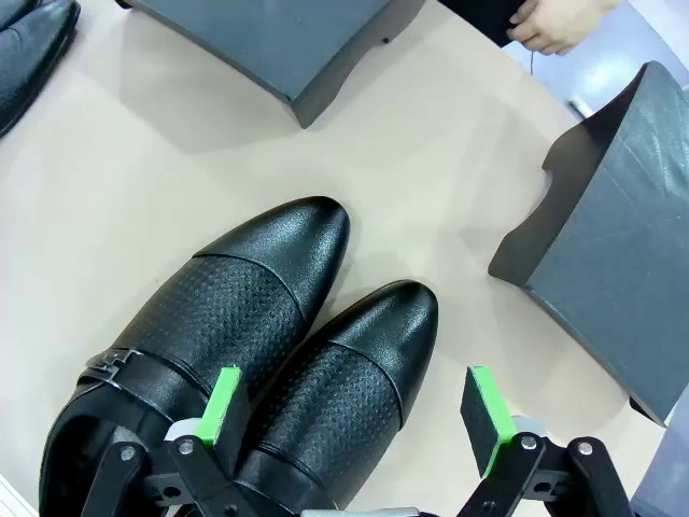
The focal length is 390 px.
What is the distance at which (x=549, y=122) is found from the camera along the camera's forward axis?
32.4cm

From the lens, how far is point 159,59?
10.62 inches

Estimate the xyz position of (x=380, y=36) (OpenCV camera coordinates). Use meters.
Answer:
(0.027, -0.178, 0.265)

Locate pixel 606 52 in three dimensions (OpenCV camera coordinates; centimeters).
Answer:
(125.2, -102.5, 136.2)

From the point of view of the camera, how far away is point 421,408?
10.50 inches

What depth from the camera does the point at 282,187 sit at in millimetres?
272

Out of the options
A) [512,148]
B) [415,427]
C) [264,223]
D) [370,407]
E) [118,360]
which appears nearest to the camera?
[118,360]

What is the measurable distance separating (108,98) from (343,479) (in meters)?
0.326

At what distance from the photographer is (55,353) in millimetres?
227

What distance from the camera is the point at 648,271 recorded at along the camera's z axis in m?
0.226

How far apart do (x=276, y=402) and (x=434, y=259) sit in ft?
0.506

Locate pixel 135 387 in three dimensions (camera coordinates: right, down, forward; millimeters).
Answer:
(-100, 57, 161)

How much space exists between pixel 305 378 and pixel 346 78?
0.701 feet

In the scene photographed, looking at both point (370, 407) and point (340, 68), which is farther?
point (340, 68)

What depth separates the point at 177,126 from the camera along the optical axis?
0.265 m

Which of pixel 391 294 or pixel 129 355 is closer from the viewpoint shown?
pixel 129 355

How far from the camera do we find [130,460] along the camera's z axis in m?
0.079

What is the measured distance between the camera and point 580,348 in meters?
0.296

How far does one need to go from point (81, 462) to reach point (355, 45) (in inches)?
12.12

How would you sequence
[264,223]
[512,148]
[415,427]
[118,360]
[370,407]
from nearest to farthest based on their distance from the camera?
[118,360] < [370,407] < [264,223] < [415,427] < [512,148]

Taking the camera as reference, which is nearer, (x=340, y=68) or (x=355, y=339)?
(x=355, y=339)

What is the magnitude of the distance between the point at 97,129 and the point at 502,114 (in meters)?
0.345

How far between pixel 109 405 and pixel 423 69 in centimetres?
33.7
